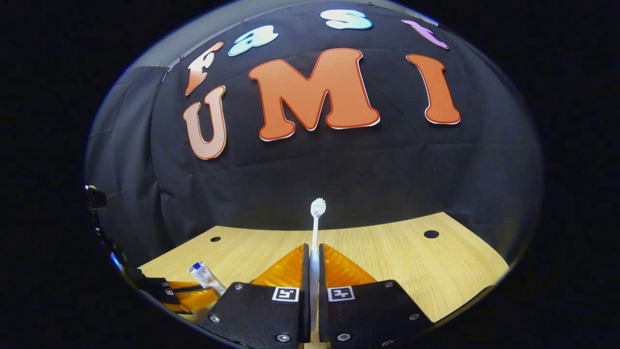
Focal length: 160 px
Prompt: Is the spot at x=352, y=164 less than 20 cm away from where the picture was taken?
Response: No.

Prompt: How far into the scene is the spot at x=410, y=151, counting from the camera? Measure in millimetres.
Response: 388

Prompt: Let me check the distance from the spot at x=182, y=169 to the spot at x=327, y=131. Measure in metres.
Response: 0.728

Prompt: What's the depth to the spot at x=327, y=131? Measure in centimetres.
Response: 41.2

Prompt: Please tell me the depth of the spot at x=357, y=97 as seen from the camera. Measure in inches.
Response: 14.0

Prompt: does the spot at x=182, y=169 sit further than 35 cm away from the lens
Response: Yes.

